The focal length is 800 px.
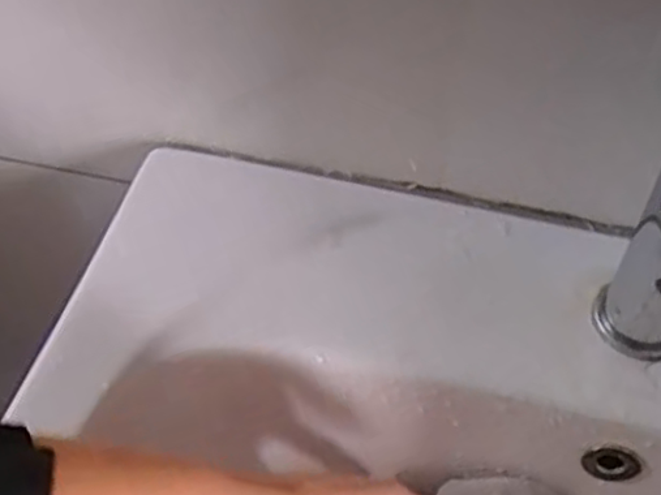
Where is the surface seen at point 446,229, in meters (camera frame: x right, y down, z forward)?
(0.067, -0.010, 0.465)

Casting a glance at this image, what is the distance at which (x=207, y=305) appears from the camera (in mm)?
431

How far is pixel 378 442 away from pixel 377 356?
5.4 cm

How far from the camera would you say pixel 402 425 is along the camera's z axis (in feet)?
1.427

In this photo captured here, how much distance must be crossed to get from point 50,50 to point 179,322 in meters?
0.165

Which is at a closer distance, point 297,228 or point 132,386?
point 132,386

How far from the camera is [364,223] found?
0.471m

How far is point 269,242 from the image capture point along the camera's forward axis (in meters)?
0.460

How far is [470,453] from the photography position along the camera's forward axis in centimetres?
44.2

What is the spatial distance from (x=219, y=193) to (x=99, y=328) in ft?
0.353

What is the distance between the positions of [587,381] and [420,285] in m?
0.101

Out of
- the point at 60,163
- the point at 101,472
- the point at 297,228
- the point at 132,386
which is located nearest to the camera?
the point at 101,472

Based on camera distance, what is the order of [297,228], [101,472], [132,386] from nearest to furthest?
[101,472] < [132,386] < [297,228]

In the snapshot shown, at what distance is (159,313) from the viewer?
0.426 metres

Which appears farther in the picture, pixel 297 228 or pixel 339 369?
pixel 297 228

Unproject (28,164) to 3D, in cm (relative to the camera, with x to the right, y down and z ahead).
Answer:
(-21.9, -6.0, 58.5)

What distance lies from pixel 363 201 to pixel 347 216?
0.050 feet

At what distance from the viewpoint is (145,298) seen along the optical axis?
17.08 inches

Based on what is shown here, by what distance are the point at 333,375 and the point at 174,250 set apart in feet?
0.372

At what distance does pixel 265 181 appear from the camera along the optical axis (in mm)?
485

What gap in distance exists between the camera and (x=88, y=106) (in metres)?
0.487

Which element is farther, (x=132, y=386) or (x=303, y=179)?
(x=303, y=179)

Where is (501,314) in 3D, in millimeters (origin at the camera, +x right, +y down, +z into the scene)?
(93, 37, 436)
